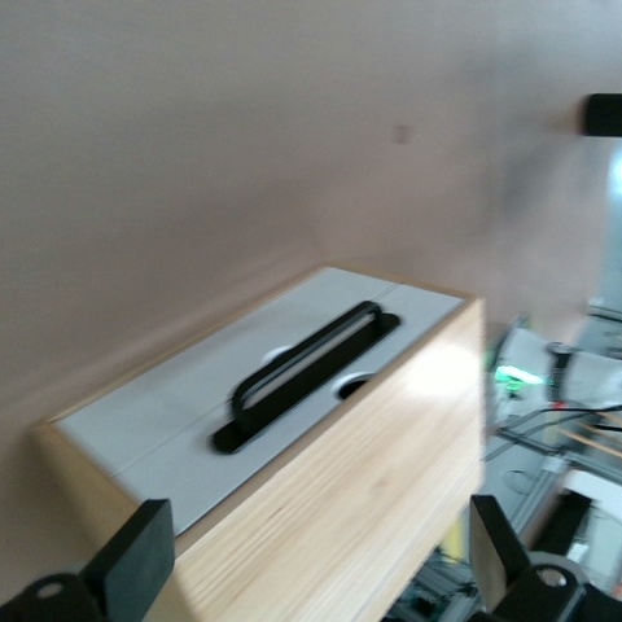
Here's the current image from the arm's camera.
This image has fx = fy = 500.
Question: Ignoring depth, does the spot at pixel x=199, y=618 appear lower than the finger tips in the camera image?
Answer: Yes.

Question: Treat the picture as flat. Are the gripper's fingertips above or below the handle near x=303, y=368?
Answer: Below.

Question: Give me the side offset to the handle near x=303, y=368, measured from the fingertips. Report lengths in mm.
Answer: Left by 31 millimetres.

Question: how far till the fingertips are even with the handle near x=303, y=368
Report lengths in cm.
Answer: 23.4 centimetres.

